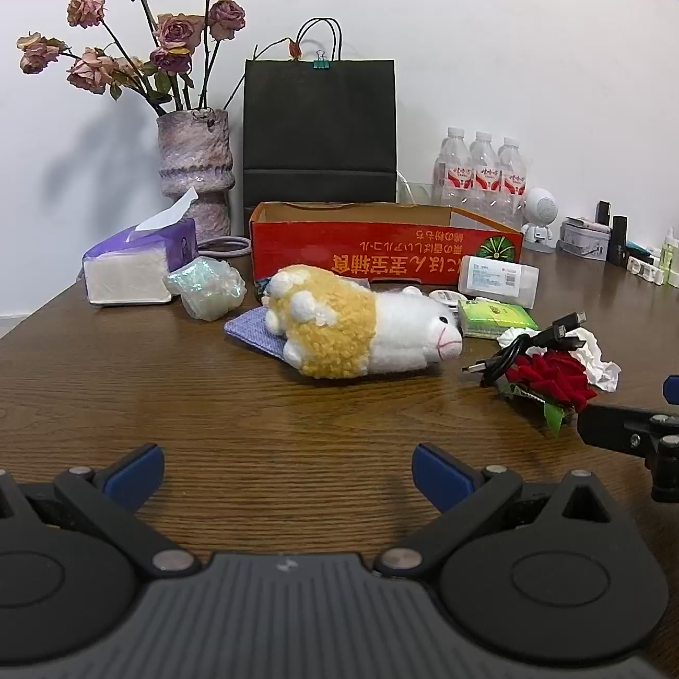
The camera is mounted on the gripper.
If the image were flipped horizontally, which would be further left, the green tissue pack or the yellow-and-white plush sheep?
The green tissue pack
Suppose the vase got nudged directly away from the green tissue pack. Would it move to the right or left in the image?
Left
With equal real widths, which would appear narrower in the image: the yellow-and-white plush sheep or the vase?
The vase
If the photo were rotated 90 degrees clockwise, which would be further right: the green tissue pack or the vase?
The vase
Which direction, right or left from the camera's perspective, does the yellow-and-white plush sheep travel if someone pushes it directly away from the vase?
Right
